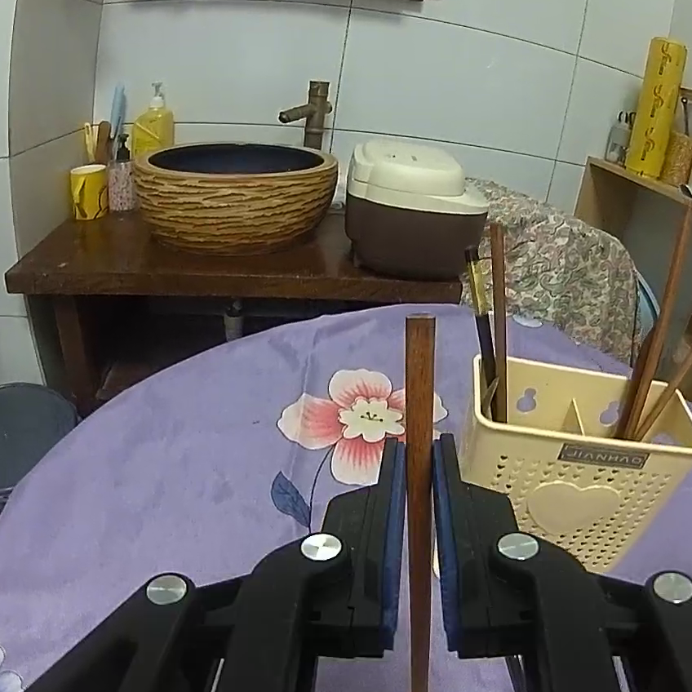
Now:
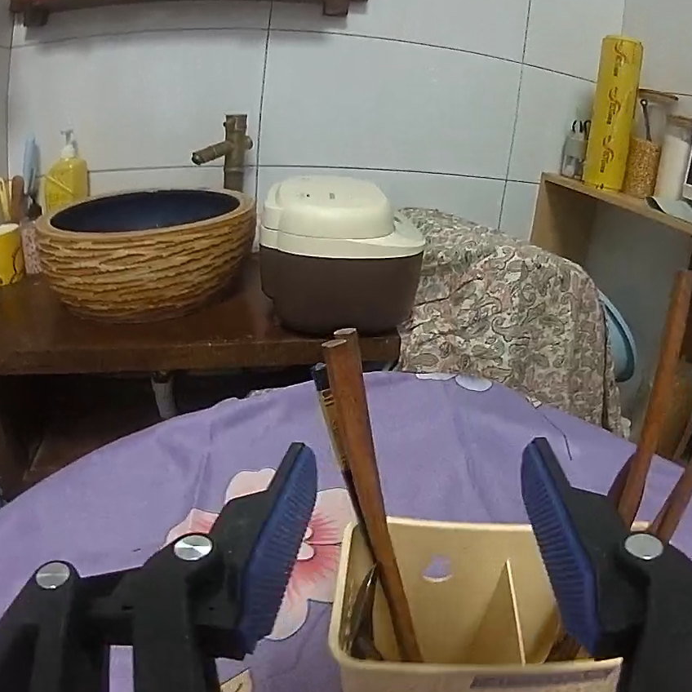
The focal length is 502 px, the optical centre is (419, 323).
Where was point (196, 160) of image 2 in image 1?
[282, 119]
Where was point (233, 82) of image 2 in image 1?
[315, 53]
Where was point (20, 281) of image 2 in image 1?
[104, 217]
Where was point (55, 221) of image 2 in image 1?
[154, 161]
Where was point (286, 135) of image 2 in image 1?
[361, 104]
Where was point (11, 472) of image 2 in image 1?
[84, 390]
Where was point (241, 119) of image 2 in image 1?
[323, 86]
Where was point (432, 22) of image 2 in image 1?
[498, 12]
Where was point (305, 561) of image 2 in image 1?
[398, 435]
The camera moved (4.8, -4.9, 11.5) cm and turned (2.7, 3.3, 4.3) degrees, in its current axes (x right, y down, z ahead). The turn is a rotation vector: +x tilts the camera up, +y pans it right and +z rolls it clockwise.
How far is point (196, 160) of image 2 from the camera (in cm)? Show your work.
In image 1: (282, 119)
Lens distortion: too large to triangulate
Estimated depth ≈ 81.2 cm
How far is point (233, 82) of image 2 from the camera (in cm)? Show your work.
In image 1: (315, 53)
Lens distortion: too large to triangulate
Estimated depth ≈ 89.8 cm
